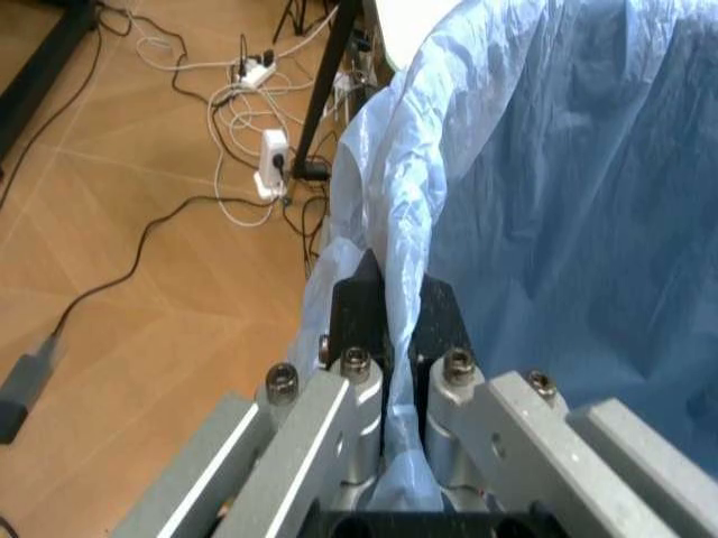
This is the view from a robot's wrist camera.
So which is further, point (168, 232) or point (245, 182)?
Point (245, 182).

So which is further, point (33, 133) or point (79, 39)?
Point (79, 39).

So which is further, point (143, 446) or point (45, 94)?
Point (45, 94).

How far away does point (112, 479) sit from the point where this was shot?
70.9 centimetres.

